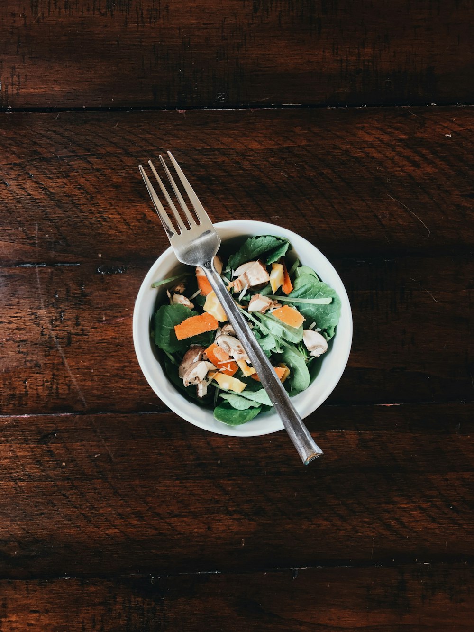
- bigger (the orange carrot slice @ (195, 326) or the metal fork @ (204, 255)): the metal fork
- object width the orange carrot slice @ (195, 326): 11 mm
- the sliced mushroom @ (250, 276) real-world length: 24 mm
